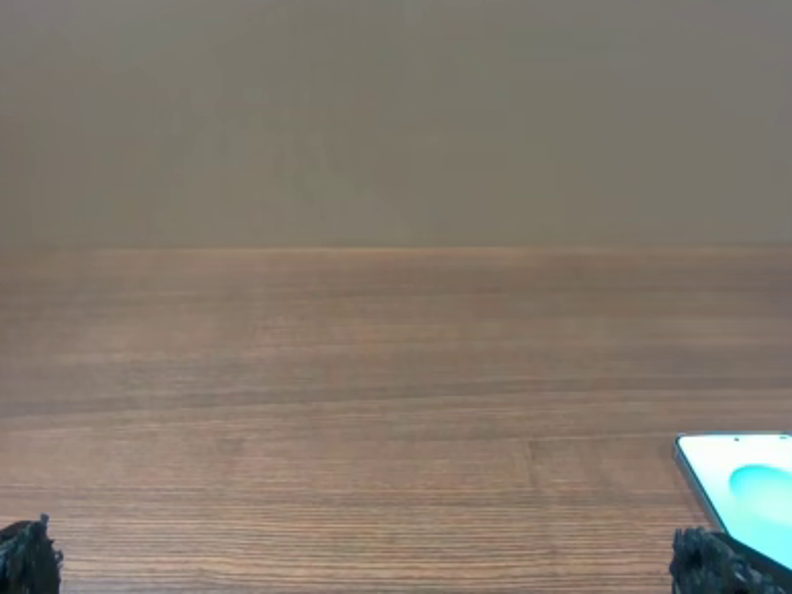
[INFO] the phone forward separation from fingertips along the approach axis: 183 mm
[INFO] gripper lateral delta to the phone: 199 mm to the right
